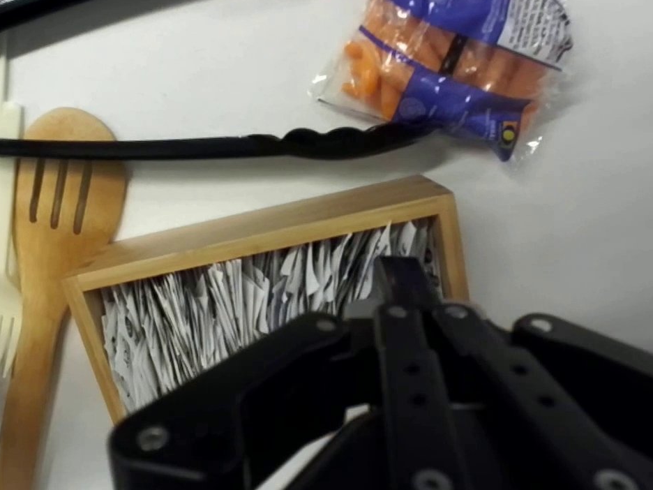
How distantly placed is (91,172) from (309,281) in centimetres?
13.2

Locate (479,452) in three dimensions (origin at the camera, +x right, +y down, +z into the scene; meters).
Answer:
(0.025, 0.034, 0.086)

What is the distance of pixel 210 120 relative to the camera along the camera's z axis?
0.263 m

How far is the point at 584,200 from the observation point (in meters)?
0.286

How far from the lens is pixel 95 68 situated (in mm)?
253

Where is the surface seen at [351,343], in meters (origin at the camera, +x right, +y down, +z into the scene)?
(0.006, 0.024, 0.122)

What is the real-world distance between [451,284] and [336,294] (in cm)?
5.2

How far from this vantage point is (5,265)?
0.876 feet

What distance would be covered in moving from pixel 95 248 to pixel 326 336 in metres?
0.200

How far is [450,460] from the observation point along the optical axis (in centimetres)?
7.3

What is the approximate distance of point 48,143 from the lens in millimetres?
238

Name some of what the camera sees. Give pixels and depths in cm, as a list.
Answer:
- table [582, 271]: 29.7 cm

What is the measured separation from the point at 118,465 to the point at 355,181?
0.708 ft

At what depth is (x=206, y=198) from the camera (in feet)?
0.900

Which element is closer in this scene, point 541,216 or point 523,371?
point 523,371

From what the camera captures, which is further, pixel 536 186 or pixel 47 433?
pixel 47 433

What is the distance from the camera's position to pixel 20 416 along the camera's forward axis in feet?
0.967

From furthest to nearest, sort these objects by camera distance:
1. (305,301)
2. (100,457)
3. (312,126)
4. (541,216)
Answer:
(541,216) > (312,126) > (305,301) > (100,457)
